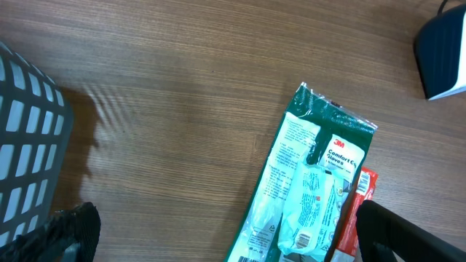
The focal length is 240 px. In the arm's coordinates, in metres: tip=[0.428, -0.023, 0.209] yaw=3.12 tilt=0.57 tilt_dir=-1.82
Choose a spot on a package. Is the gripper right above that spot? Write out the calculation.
Package: at (317, 124)
Going straight down, the gripper lands at: (208, 173)
Error right in the image ~ 0.148 m
Error up in the image ~ 0.069 m
Image right, in the arm's axes = (cos(yaw), sin(yaw)) = (cos(3.12), sin(3.12)) = (-1.000, 0.022)
Image up, in the arm's axes = (-sin(yaw), cos(yaw)) = (-0.022, -1.000)
Move = error right * image right + error up * image up = 0.148 * (-1.000, 0.022) + 0.069 * (-0.022, -1.000) = (-0.150, -0.066) m
Target = tip + move = (0.428, -0.023) + (-0.150, -0.066) = (0.278, -0.089) m
Distance to move = sqrt((-0.150)**2 + (-0.066)**2) = 0.164 m
Lined up (within 0.02 m)? 0.164 >= 0.02, so no
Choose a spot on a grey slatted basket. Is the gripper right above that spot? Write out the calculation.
Grey slatted basket: at (36, 112)
Going straight down, the gripper lands at: (208, 173)
Error right in the image ~ -0.154 m
Error up in the image ~ 0.060 m
Image right, in the arm's axes = (cos(yaw), sin(yaw)) = (cos(3.12), sin(3.12)) = (-1.000, 0.022)
Image up, in the arm's axes = (-sin(yaw), cos(yaw)) = (-0.022, -1.000)
Move = error right * image right + error up * image up = -0.154 * (-1.000, 0.022) + 0.060 * (-0.022, -1.000) = (0.153, -0.063) m
Target = tip + move = (0.428, -0.023) + (0.153, -0.063) = (0.581, -0.086) m
Distance to move = sqrt(0.153**2 + (-0.063)**2) = 0.165 m
Lined up (within 0.02 m)? 0.165 >= 0.02, so no
